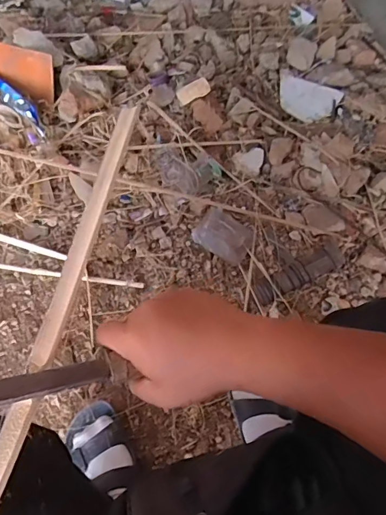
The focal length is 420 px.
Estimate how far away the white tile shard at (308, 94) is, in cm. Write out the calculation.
Edge pixels: (280, 78), (342, 99)
Real size ≈ 17.1 cm
Apparent size = √((342 - 280)² + (99 - 78)²) = 65 px
Depth = focal length × real size / apparent size = 420 × 17.1 / 65 = 110.5 cm
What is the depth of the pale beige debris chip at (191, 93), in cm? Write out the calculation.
Edge pixels: (177, 99), (209, 83)
Real size ≈ 8.4 cm
Apparent size = √((209 - 177)² + (99 - 83)²) = 36 px
Depth = focal length × real size / apparent size = 420 × 8.4 / 36 = 98.0 cm
